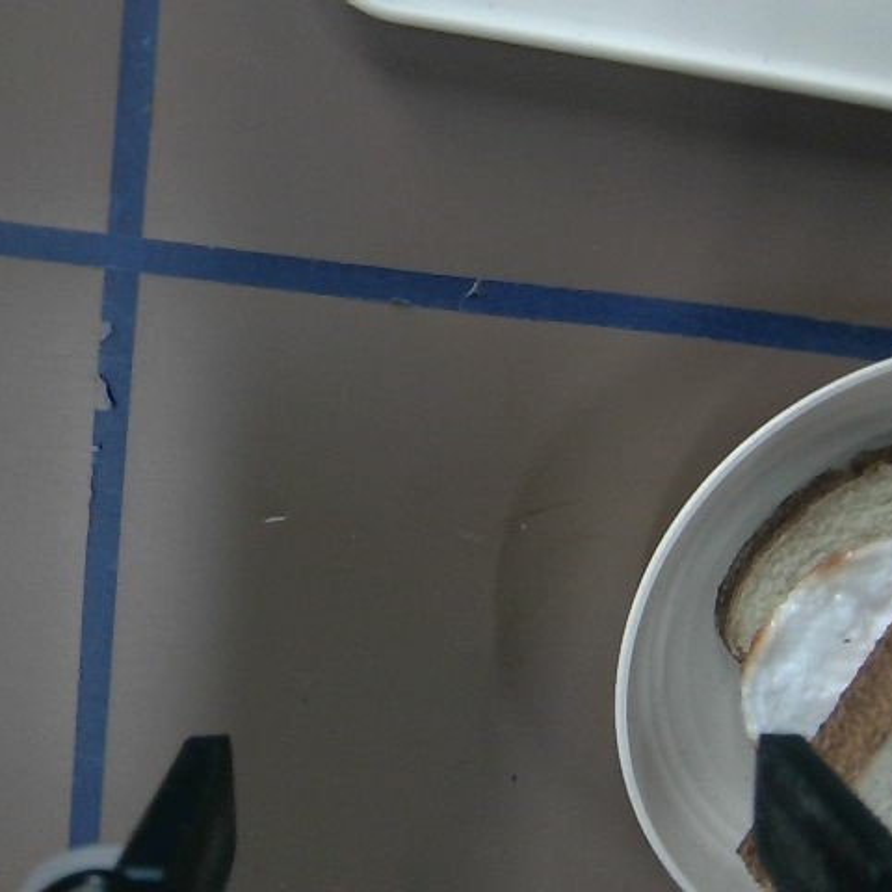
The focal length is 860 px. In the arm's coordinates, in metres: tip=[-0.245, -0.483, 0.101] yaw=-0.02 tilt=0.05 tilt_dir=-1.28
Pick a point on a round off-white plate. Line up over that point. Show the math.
Round off-white plate: at (666, 707)
Spot straight below the gripper: (456, 579)
Offset right in the image: about 0.062 m
Offset up in the image: about -0.037 m
Image right, in the arm's axes = (cos(yaw), sin(yaw)) = (cos(-0.02), sin(-0.02)) = (1.000, -0.020)
Image up, in the arm's axes = (-sin(yaw), cos(yaw)) = (0.020, 1.000)
Move = offset right * image right + offset up * image up = 0.062 * (1.000, -0.020) + (-0.037) * (0.020, 1.000) = (0.061, -0.038) m
Goal = tip + move = (-0.245, -0.483) + (0.061, -0.038) = (-0.184, -0.521) m
Distance to move = sqrt(0.061^2 + (-0.038)^2) = 0.072 m
Lined up before the move (within 0.02 m)? 0.072 >= 0.02, so no
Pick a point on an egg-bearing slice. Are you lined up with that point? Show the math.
Egg-bearing slice: at (835, 623)
Spot straight below the gripper: (456, 579)
Offset right in the image: about 0.106 m
Offset up in the image: about -0.008 m
Image right, in the arm's axes = (cos(yaw), sin(yaw)) = (cos(-0.02), sin(-0.02)) = (1.000, -0.020)
Image up, in the arm's axes = (-sin(yaw), cos(yaw)) = (0.020, 1.000)
Move = offset right * image right + offset up * image up = 0.106 * (1.000, -0.020) + (-0.008) * (0.020, 1.000) = (0.106, -0.010) m
Goal = tip + move = (-0.245, -0.483) + (0.106, -0.010) = (-0.139, -0.493) m
Distance to move = sqrt(0.106^2 + (-0.010)^2) = 0.106 m
Lined up (within 0.02 m)? 0.106 >= 0.02, so no
